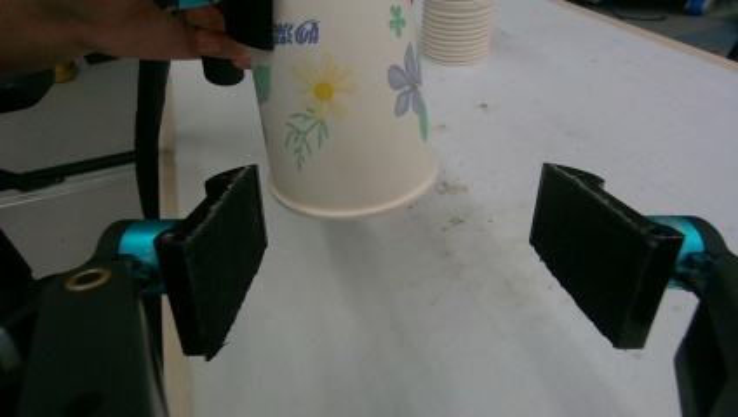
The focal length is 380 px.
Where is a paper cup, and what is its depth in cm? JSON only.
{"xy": [336, 77], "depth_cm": 11.3}
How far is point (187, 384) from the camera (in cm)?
17.2
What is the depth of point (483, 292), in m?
0.198
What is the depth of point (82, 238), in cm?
110.2
